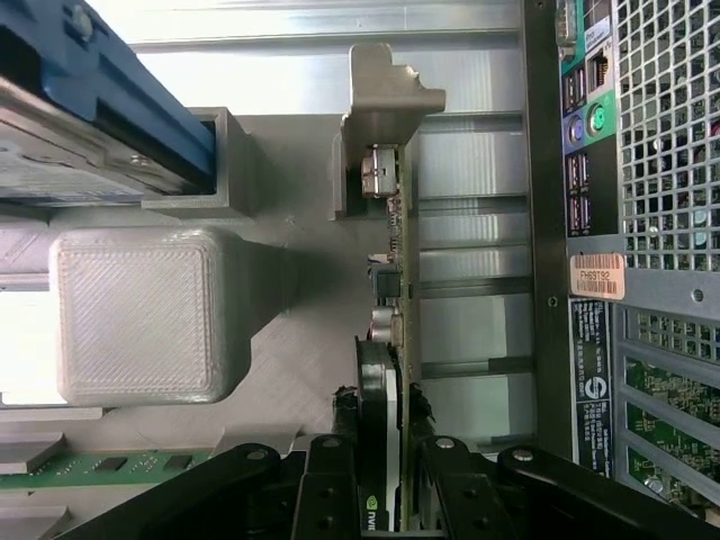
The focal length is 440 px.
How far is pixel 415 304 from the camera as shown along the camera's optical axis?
8.54 inches

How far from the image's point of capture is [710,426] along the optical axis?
20.6 centimetres

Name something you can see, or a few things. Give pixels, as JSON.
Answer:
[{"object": "silver bracket", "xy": [388, 107]}]

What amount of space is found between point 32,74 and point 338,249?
146 millimetres

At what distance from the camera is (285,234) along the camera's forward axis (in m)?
0.21

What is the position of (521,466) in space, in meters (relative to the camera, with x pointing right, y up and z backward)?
(0.035, -0.042, -0.096)

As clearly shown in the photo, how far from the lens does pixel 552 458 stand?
0.10 m

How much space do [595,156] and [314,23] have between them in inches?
5.59

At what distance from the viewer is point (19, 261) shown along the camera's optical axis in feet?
0.66

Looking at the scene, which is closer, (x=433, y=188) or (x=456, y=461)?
(x=456, y=461)

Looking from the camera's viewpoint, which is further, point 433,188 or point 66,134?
point 433,188

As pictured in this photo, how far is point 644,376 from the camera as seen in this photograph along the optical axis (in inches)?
8.03

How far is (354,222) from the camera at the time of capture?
211mm

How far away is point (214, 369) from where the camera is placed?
0.07 metres

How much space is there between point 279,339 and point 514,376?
0.386 ft

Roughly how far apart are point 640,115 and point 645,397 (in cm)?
13.0

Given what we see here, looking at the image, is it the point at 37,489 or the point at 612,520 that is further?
the point at 37,489

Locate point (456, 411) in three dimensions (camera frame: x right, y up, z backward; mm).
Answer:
(49, -68, -221)
